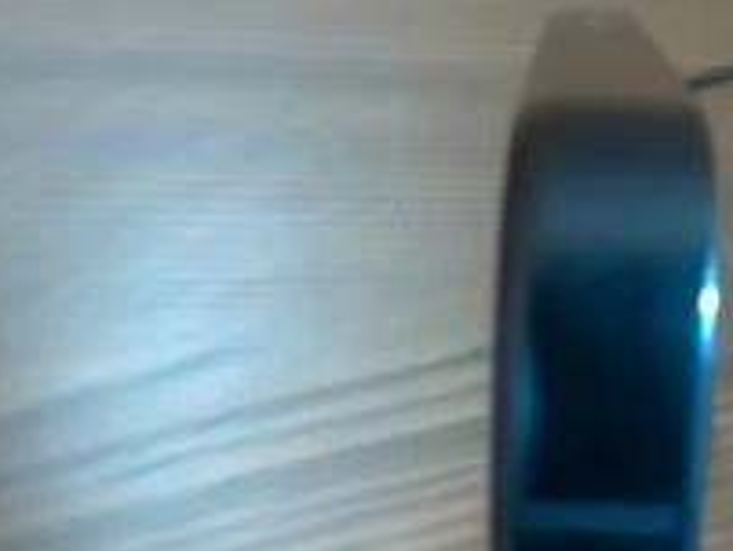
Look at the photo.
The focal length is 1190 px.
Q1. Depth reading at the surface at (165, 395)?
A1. 14.5 in

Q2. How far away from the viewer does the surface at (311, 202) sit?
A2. 15.5 in

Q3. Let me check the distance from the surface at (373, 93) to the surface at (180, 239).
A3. 3.2 in

